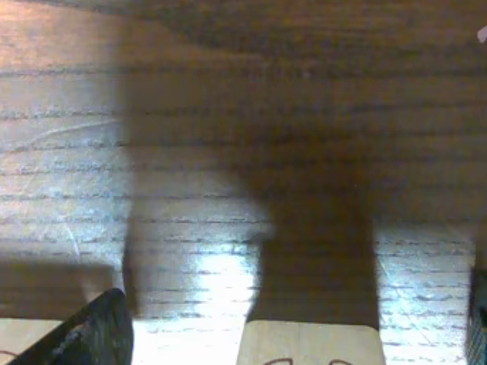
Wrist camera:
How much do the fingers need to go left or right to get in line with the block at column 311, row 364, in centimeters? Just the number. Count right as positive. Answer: 0.5
